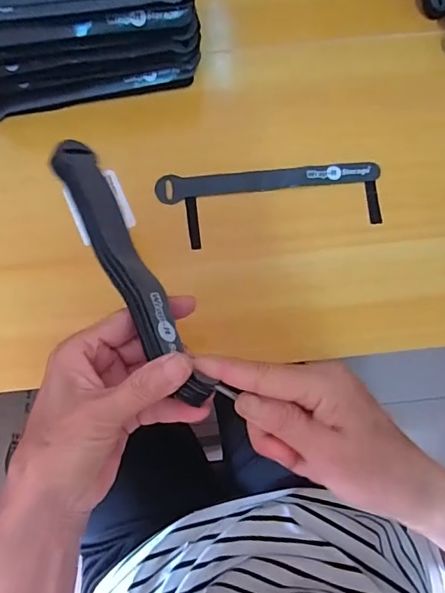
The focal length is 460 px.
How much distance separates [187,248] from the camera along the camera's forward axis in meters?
0.41

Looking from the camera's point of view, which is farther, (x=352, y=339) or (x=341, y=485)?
(x=352, y=339)

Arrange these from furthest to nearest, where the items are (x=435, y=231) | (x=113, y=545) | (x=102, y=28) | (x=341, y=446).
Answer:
(x=113, y=545), (x=435, y=231), (x=102, y=28), (x=341, y=446)

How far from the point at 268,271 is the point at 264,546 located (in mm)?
231

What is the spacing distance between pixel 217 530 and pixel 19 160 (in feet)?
1.24

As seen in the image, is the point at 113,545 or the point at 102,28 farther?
the point at 113,545

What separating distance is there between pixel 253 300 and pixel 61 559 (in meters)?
0.23

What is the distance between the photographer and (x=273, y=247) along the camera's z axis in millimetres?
393

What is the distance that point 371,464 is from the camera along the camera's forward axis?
22.7 cm

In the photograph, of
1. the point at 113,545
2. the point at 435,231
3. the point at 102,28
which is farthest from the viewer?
the point at 113,545

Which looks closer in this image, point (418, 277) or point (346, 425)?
point (346, 425)

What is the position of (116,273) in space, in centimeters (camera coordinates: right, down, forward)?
(-6.2, -1.4, 27.2)

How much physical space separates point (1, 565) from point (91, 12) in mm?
381

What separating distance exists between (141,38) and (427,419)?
90.5 cm

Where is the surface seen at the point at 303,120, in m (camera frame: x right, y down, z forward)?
(0.077, -0.169, 0.442)

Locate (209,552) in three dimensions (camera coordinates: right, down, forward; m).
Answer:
(-0.010, 0.208, 0.374)

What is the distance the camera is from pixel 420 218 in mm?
414

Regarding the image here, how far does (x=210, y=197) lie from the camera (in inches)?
16.28

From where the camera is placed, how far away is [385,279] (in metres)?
0.40

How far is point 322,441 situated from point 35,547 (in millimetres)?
157

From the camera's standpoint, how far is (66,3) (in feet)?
1.16

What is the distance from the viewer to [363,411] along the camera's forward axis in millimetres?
235

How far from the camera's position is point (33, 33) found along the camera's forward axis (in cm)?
36.4
